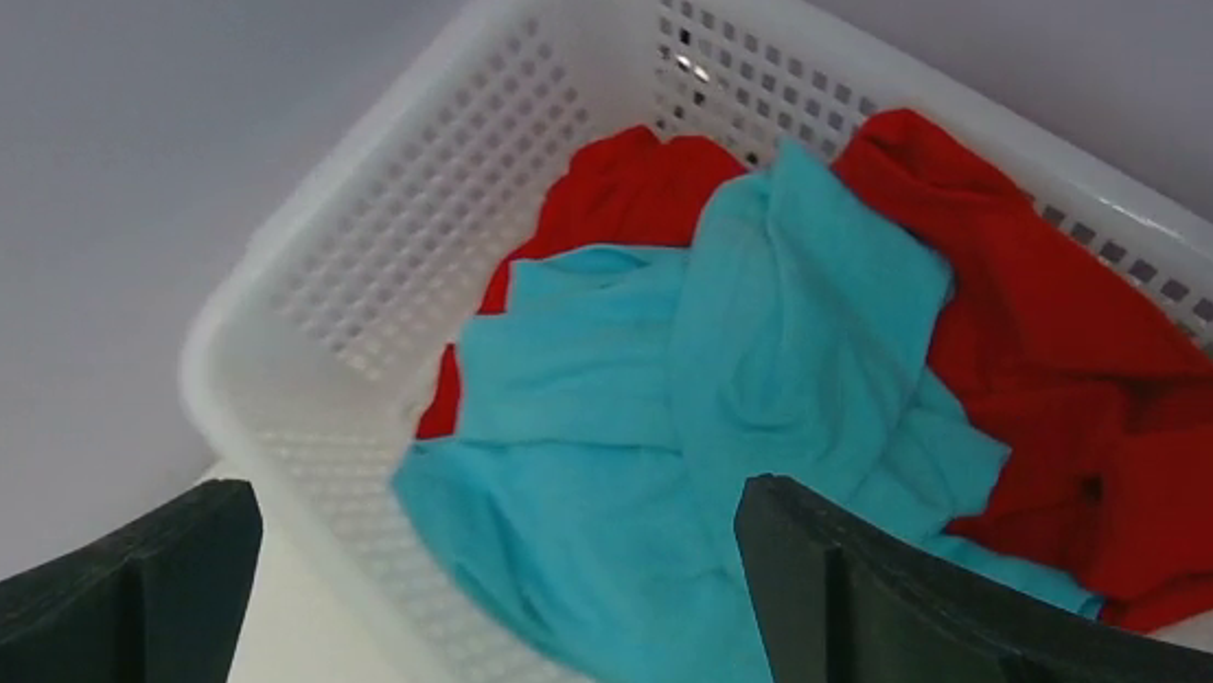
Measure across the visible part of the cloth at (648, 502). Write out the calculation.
Physical size: about 19.2 cm
Edges: (462, 583), (937, 379)
Apparent size = sqrt((937 - 462)^2 + (583 - 379)^2) = 517 px
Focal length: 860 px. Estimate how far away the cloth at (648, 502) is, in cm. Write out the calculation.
Depth = focal length * physical size / apparent size = 860 * 19.2 / 517 = 31.9 cm
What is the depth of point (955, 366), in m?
0.32
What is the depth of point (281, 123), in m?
0.34
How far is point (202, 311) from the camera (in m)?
0.35
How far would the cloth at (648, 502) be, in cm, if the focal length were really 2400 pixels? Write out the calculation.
Depth = focal length * physical size / apparent size = 2400 * 19.2 / 517 = 89.1 cm
